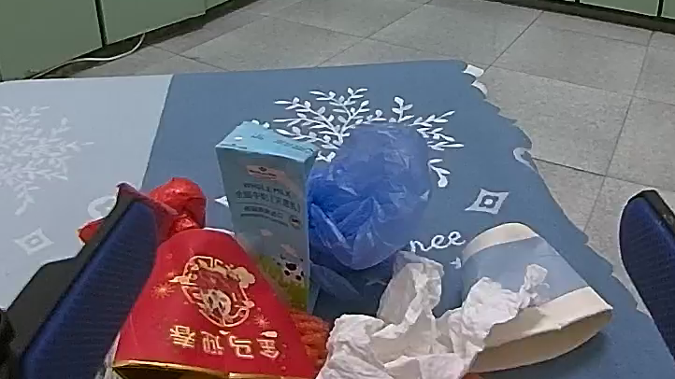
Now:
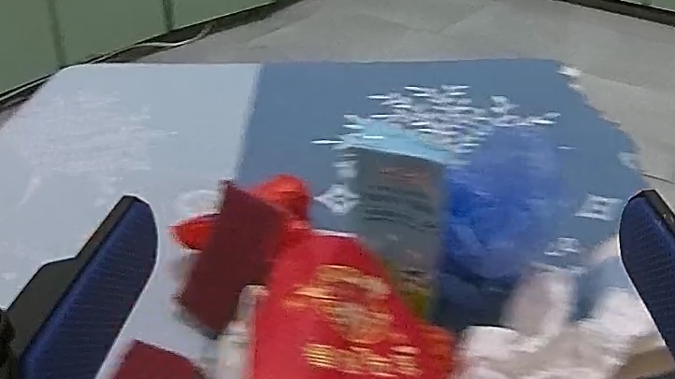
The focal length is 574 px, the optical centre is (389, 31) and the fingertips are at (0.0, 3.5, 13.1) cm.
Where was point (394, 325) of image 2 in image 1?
[259, 311]
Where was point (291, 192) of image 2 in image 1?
[182, 193]
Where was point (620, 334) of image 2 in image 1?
[479, 322]
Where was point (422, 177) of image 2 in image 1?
[284, 175]
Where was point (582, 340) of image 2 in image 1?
[449, 328]
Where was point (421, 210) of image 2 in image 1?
[286, 206]
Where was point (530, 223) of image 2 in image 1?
[391, 216]
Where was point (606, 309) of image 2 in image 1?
[471, 298]
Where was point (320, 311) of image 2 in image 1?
[186, 297]
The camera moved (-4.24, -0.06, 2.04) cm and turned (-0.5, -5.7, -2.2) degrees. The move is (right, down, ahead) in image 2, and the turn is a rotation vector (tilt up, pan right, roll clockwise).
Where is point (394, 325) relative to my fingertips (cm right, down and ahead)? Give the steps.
Same point in image 1: (259, 311)
Lens distortion: too large to triangulate
Depth ~ 22.2 cm
Right of the camera ~ 0.2 cm
Down from the camera ~ 12.5 cm
From the fingertips = (right, down, depth) - fingertips = (0.2, 12.5, 22.2) - (0.0, 3.5, 13.1) = (0.2, 9.0, 9.1) cm
Would closing now pinch that exact spot? no
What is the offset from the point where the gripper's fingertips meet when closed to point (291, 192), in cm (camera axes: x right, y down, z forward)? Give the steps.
Same point in image 1: (182, 193)
Lens distortion: too large to triangulate
Depth ~ 33.7 cm
Right of the camera ~ -6.0 cm
Down from the camera ~ 9.8 cm
From the fingertips = (right, down, depth) - fingertips = (-6.0, 9.8, 33.7) - (0.0, 3.5, 13.1) = (-6.0, 6.3, 20.6) cm
Would closing now pinch that exact spot? no
